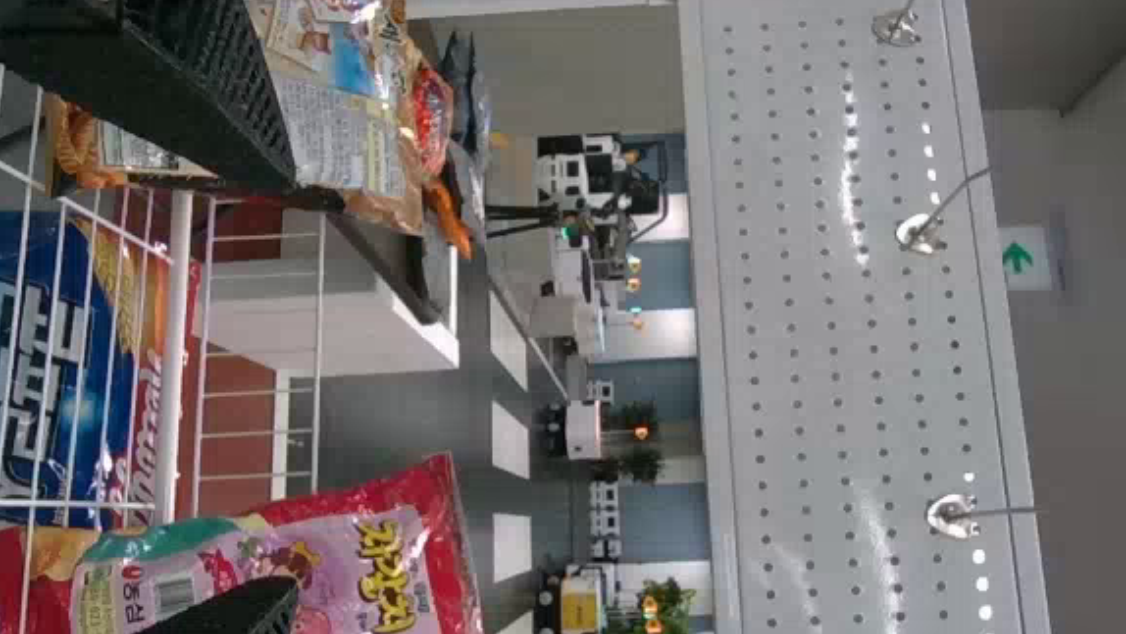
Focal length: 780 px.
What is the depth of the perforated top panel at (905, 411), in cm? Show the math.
Physical size: about 19.5 cm
Edge pixels: (703, 426), (1020, 404)
Size in pixels = sqrt((1020 - 703)^2 + (426 - 404)^2) = 318 px
Distance from the camera = focal length * physical size / size in pixels = 780 * 19.5 / 318 = 47.8 cm
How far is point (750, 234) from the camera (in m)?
0.498
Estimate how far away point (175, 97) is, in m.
0.109
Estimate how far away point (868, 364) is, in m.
0.480
